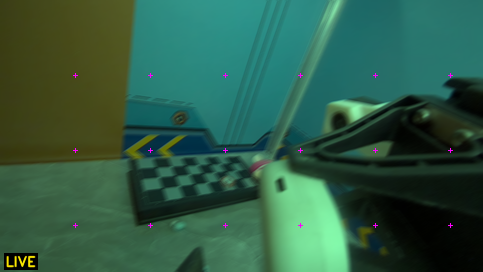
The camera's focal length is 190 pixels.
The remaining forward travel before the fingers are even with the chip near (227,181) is 0.376 meters.
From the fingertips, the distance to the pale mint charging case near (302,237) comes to 0.042 meters.
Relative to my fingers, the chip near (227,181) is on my left.
